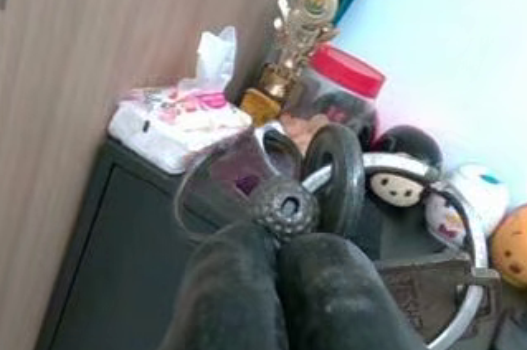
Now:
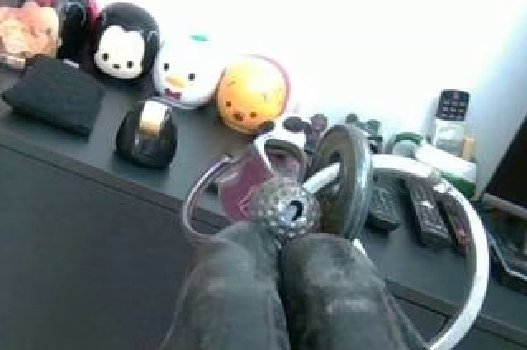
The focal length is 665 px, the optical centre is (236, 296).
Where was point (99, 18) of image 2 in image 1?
[385, 141]
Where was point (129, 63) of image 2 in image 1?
[407, 192]
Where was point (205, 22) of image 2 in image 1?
[491, 159]
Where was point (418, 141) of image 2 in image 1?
out of view
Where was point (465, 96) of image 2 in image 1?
out of view
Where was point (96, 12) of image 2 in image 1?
[380, 132]
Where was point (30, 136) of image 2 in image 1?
hidden
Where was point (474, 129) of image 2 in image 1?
out of view
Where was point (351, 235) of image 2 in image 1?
on the gripper
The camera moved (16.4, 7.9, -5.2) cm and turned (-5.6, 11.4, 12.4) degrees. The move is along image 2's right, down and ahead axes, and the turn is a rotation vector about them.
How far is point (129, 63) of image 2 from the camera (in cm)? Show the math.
In image 1: (407, 192)
Lens distortion: small
With the camera's turn undone = (407, 192) rotated by (5.6, -11.4, -12.4) degrees = (241, 108)
Shift in x = 241 - 129 = 112 px
Pixels from centre = 241 - 236 = 5 px
Depth = (focal length * move right - pixels from centre * move ahead) / shift = (665 * 16.4 - 5 * (-5.2)) / 112 = (10906 - (-26)) / 112 = 10932 / 112 = 97.6 cm
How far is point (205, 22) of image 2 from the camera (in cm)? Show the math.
In image 1: (491, 159)
Lens distortion: small
With the camera's turn undone = (491, 159) rotated by (5.6, -11.4, -12.4) degrees = (313, 62)
Shift in x = 313 - 205 = 108 px
Pixels from centre = 313 - 236 = 77 px
Depth = (focal length * move right - pixels from centre * move ahead) / shift = (665 * 16.4 - 77 * (-5.2)) / 108 = (10906 - (-400.4)) / 108 = 11306.4 / 108 = 104.7 cm
